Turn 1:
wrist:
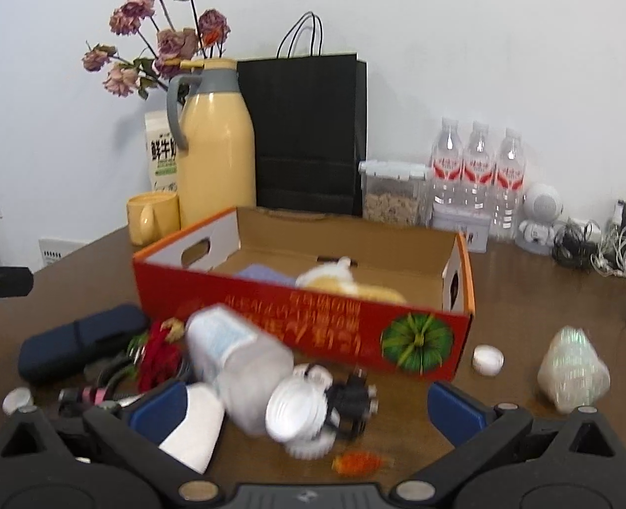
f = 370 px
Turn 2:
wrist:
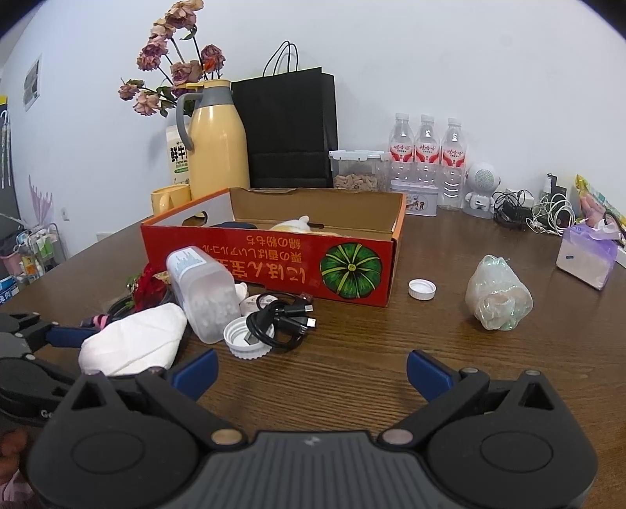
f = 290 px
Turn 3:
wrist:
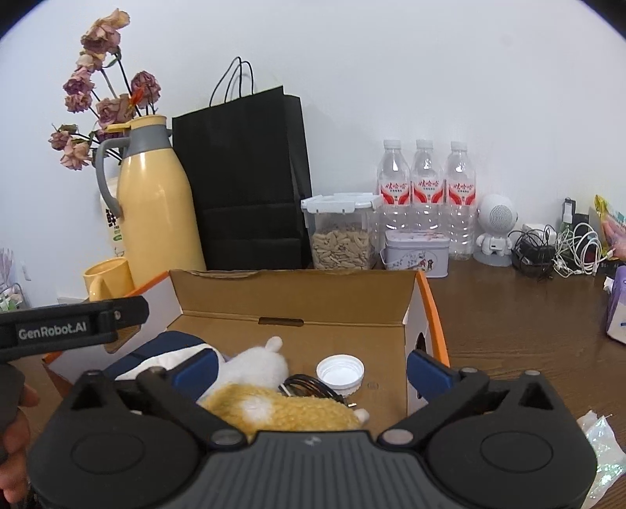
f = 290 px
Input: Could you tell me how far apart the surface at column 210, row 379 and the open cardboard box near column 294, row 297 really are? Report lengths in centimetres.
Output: 22.2
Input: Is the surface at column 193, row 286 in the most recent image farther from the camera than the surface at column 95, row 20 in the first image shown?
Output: No
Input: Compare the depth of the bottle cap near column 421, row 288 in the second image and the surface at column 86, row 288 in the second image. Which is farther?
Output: surface at column 86, row 288 in the second image
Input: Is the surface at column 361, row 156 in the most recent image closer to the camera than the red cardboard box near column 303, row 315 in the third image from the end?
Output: No
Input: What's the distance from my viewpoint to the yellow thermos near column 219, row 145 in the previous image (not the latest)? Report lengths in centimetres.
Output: 53.2
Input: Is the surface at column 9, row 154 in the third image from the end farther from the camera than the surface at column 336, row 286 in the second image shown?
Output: Yes
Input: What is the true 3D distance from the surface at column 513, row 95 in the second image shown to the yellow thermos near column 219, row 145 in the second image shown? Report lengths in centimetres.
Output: 70.4
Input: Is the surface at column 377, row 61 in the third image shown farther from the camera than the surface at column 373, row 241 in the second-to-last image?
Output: Yes
